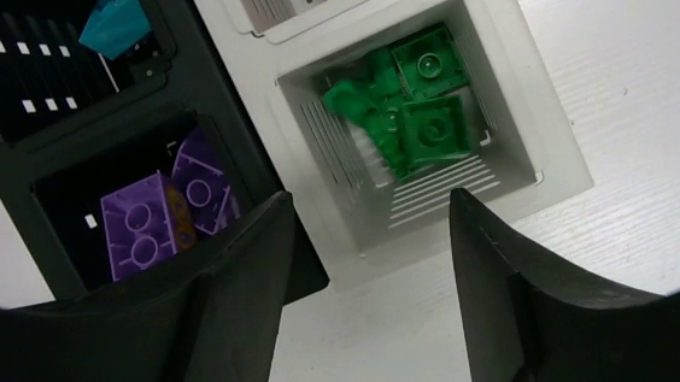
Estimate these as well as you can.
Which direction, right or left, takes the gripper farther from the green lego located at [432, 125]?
Left.
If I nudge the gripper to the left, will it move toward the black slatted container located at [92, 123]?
Yes.
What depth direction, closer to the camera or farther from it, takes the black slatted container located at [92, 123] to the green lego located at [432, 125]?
Farther.
